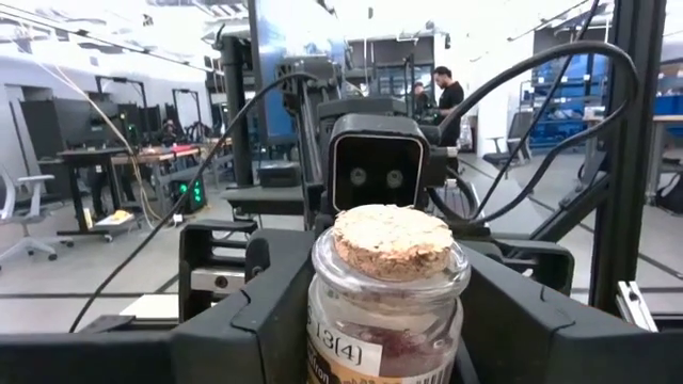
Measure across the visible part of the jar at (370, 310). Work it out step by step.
Physical size ≈ 3.6 cm
Edge pixels: (308, 305), (463, 318)
Size in the image = sqrt((463 - 308)^2 + (318 - 305)^2) = 156 px
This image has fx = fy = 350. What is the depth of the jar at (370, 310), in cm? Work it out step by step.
Depth = focal length * physical size / size in the image = 350 * 3.6 / 156 = 8.1 cm
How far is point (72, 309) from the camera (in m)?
2.075
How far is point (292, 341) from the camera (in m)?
0.080
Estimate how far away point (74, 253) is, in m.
2.842
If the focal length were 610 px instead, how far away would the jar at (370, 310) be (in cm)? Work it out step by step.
Depth = focal length * physical size / size in the image = 610 * 3.6 / 156 = 14.1 cm
